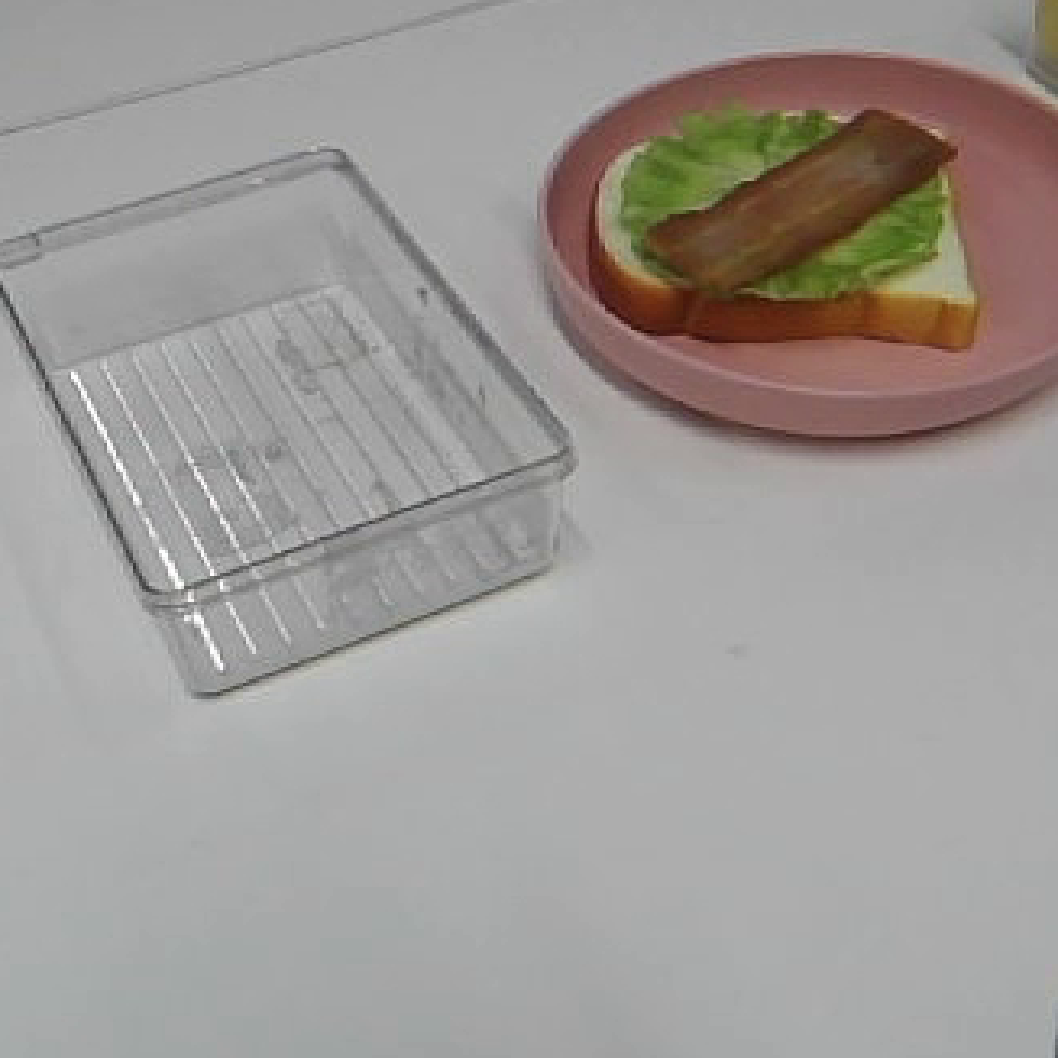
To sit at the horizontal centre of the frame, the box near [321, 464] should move right.
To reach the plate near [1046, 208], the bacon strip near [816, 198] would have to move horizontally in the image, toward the right.
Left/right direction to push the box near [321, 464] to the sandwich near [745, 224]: right.
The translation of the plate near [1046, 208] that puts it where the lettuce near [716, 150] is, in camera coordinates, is 4.7 inches to the left, 1.0 inches up and 0.4 inches forward.
